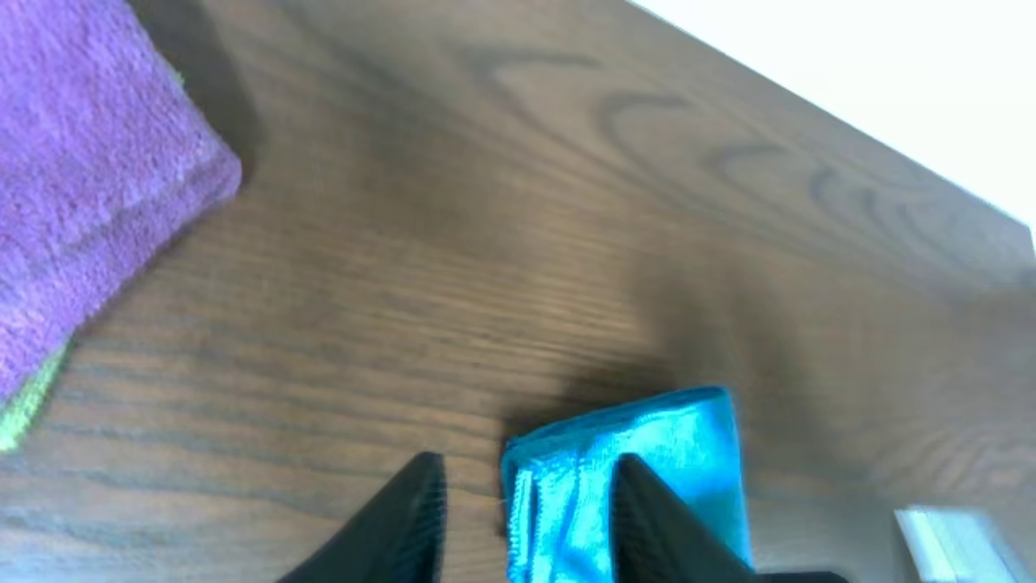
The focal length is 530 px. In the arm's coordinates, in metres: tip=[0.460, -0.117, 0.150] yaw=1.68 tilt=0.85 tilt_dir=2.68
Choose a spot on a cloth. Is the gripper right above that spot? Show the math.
Cloth: at (674, 428)
Spot straight below the gripper: (323, 437)
Offset right in the image ~ 0.160 m
Offset up in the image ~ 0.005 m
Image right, in the arm's axes = (cos(yaw), sin(yaw)) = (cos(1.68), sin(1.68)) = (-0.109, 0.994)
Image up, in the arm's axes = (-sin(yaw), cos(yaw)) = (-0.994, -0.109)
Move = offset right * image right + offset up * image up = 0.160 * (-0.109, 0.994) + 0.005 * (-0.994, -0.109) = (-0.022, 0.158) m
Goal = tip + move = (0.460, -0.117) + (-0.022, 0.158) = (0.438, 0.041) m
Distance to move = sqrt((-0.022)**2 + 0.158**2) = 0.160 m
Lined up (within 0.02 m)? 0.160 >= 0.02, so no
